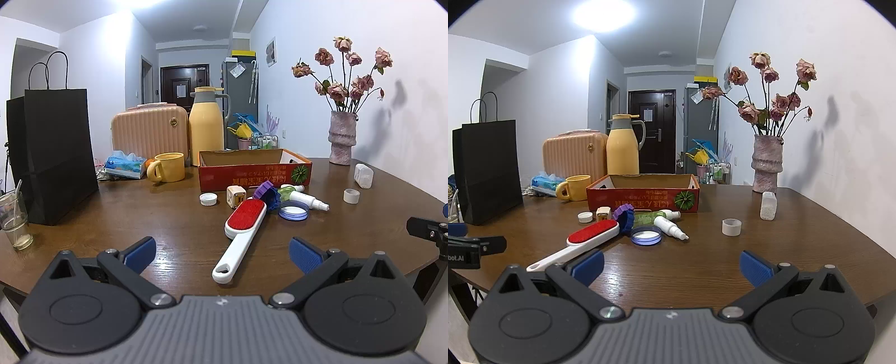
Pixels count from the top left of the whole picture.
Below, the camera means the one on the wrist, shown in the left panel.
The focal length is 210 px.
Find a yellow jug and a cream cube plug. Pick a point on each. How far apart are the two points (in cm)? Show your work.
Yellow jug: pixel (207, 126), depth: about 76.9 cm
Cream cube plug: pixel (236, 196), depth: about 45.8 cm
Gap across the image: about 26.6 cm
Depth gap = 76.9 - 45.8 = 31.1 cm
Distance = sqrt(gap across the image^2 + depth gap^2) = sqrt(26.6^2 + 31.1^2) = 40.9 cm
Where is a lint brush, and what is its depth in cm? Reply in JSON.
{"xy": [243, 230], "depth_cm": 33.9}
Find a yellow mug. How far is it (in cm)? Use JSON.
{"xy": [168, 167], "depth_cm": 63.1}
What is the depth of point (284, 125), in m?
2.136
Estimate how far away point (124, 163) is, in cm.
65.5
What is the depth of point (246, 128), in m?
2.915
